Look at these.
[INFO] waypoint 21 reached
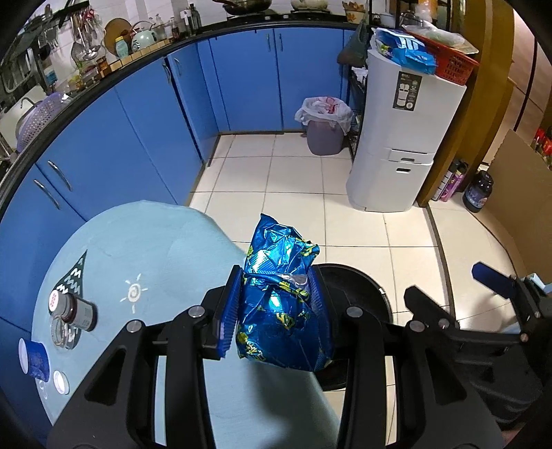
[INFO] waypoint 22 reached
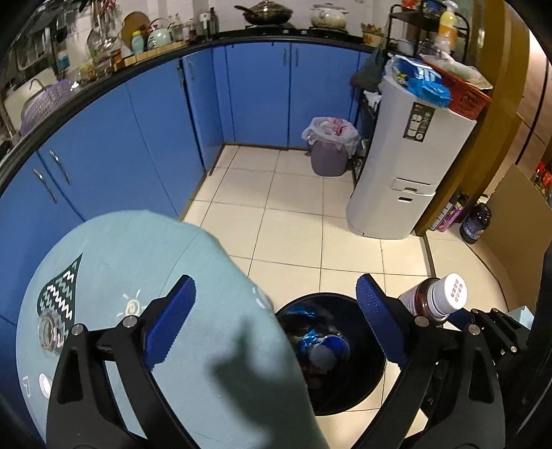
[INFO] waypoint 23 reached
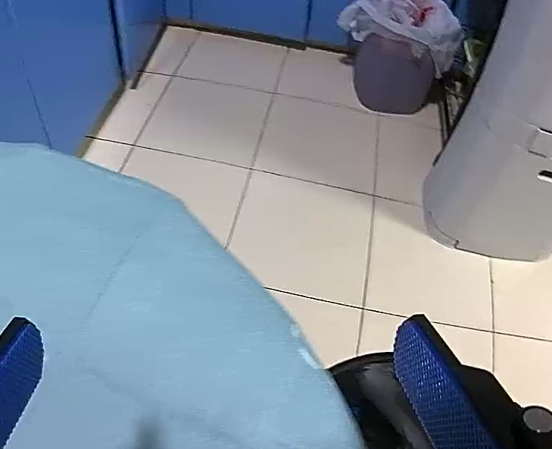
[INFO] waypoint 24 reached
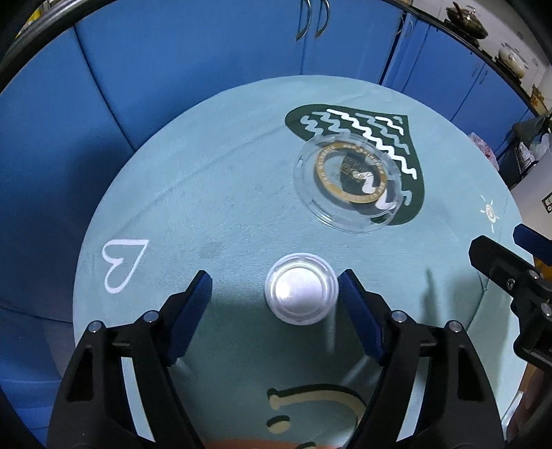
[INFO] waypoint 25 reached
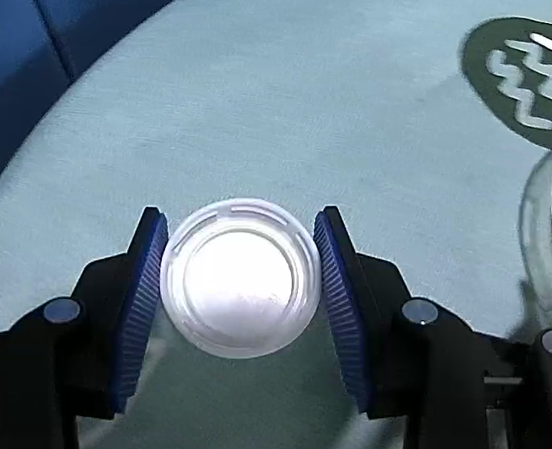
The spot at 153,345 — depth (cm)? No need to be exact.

About 14 cm.

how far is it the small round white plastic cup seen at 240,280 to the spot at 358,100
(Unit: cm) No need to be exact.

About 9 cm.

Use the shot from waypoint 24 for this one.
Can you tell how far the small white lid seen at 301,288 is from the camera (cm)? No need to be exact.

About 12 cm.

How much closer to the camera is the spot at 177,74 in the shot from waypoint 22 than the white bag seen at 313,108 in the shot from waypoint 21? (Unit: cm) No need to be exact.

34 cm.

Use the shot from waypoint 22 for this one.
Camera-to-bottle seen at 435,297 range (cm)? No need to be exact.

About 12 cm.

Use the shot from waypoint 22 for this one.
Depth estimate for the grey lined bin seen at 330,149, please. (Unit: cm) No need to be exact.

About 110 cm.

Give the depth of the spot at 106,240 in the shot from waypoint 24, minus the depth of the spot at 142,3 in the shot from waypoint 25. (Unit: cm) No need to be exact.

-11 cm.

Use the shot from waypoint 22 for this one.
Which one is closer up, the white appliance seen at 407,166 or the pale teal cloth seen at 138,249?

The pale teal cloth.

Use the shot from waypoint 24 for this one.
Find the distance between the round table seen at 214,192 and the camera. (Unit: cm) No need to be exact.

About 15 cm.

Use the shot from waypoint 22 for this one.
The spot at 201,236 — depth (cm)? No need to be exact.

About 26 cm.

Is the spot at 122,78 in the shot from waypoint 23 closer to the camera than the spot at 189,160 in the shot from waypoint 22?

No.

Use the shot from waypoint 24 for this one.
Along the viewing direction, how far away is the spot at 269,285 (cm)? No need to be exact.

About 11 cm.

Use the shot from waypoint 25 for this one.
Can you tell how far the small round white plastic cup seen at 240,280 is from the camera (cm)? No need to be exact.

About 12 cm.

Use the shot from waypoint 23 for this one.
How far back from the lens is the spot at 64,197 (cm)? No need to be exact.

About 27 cm.

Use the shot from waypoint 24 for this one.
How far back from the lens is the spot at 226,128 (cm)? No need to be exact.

About 18 cm.

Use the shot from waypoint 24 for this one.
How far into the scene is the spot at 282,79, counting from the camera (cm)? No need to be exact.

About 23 cm.

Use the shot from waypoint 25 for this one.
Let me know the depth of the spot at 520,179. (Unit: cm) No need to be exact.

About 16 cm.

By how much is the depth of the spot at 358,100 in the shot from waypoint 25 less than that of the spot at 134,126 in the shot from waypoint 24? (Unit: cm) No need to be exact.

3 cm.

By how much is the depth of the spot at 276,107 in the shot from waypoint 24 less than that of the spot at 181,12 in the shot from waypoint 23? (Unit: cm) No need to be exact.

120 cm.

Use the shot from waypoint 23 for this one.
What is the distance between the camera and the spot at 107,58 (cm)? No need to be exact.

About 108 cm.

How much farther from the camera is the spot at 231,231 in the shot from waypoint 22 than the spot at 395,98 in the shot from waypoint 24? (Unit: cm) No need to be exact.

78 cm.

